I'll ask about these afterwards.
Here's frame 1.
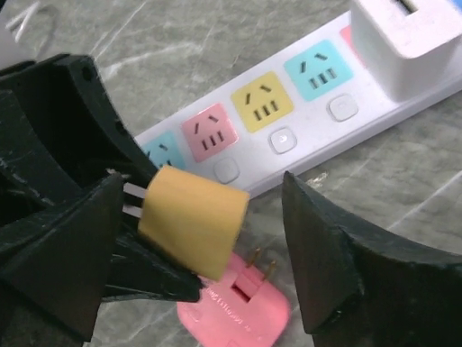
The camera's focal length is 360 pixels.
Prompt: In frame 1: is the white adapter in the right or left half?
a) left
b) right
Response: b

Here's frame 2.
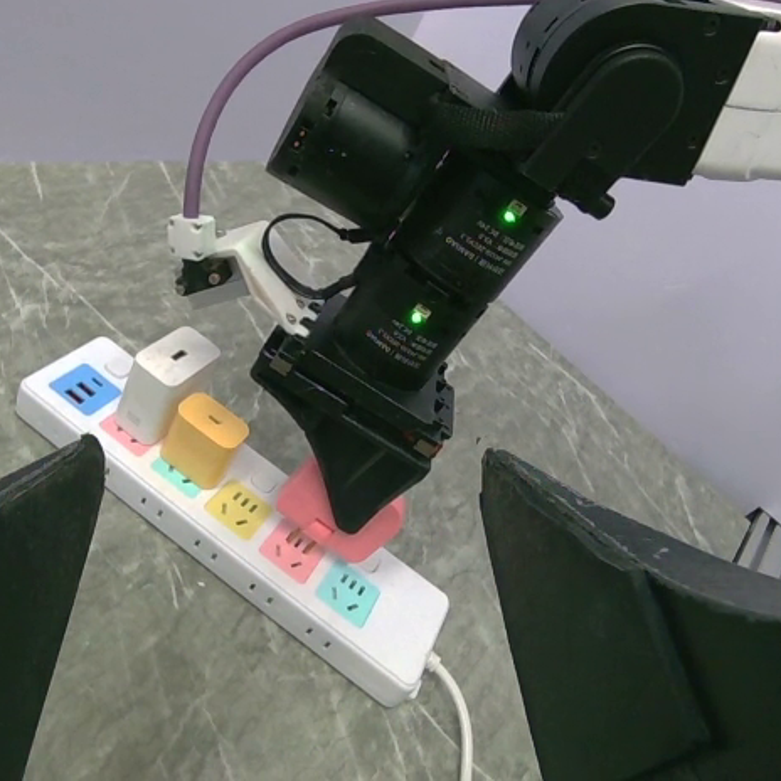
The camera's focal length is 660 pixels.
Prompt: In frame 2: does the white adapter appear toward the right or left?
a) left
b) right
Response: a

